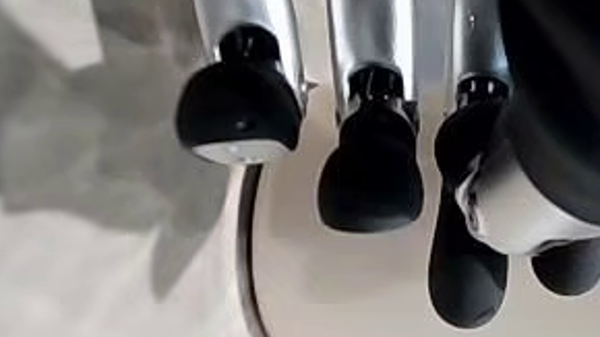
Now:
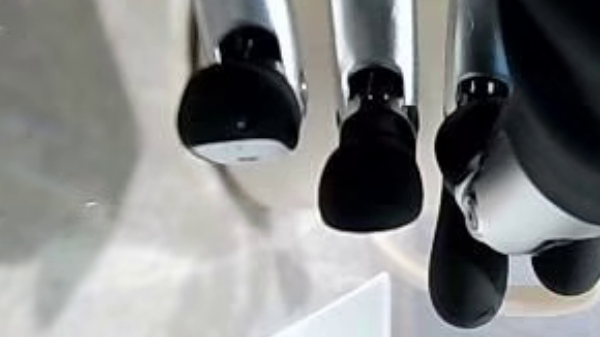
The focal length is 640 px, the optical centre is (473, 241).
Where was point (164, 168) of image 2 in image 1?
out of view
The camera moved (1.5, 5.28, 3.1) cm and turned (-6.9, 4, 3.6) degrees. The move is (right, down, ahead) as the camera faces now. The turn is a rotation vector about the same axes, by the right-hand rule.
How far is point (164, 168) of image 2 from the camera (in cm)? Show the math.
Match in image 1: out of view, so can't triangulate
Estimated depth ~ 15.5 cm
